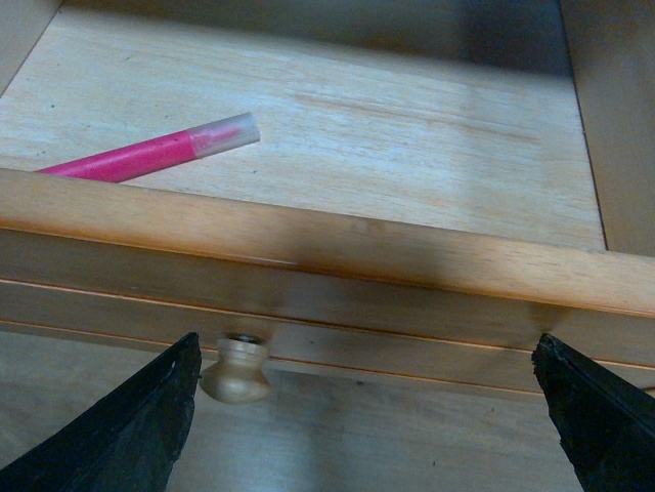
Operator: In top-left-origin pixel coordinates, is the y of the knob near column 236, row 372 minus the y of the pink marker near column 153, row 155 positive or negative?
1: positive
2: negative
Robot: 1
Operator: Would the pink marker near column 153, row 155 need a longer hook than the knob near column 236, row 372 to pull it in to the camera?
1: yes
2: no
Robot: 1
Operator: If the gripper always grabs whichever remaining object is closest to the camera, would it grab the knob near column 236, row 372 later than the pink marker near column 153, row 155?
1: yes
2: no
Robot: 2
Operator: Starting from the middle of the photo, should the arm slide left or right to avoid the pink marker near column 153, row 155?
1: left
2: right
Robot: 2
Operator: Which side of the photo is the pink marker near column 153, row 155 on, left or right?
1: left
2: right
Robot: 1
